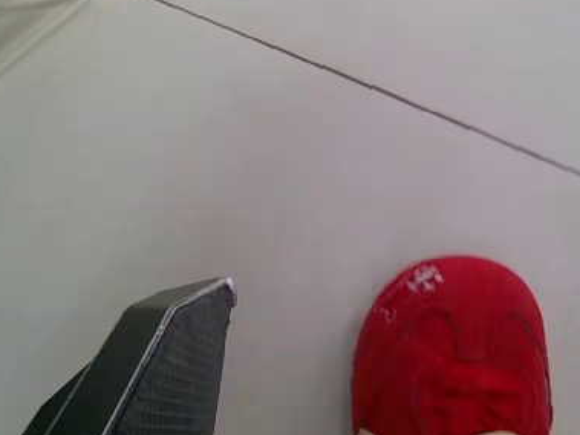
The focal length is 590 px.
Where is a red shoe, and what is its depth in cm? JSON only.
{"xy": [452, 406], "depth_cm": 18.4}
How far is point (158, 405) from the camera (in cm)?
7.0
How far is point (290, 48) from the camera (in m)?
0.309
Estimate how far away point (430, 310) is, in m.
0.212
